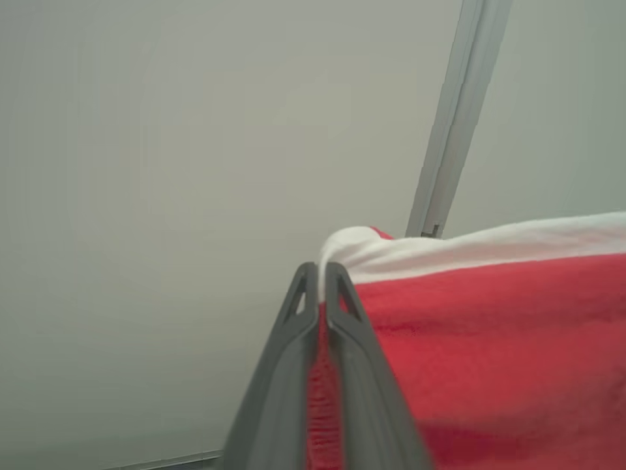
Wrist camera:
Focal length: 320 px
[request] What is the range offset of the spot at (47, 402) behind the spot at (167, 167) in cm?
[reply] 6.4
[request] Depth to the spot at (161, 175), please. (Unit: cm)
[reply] 35.0
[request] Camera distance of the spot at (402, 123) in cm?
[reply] 40.8
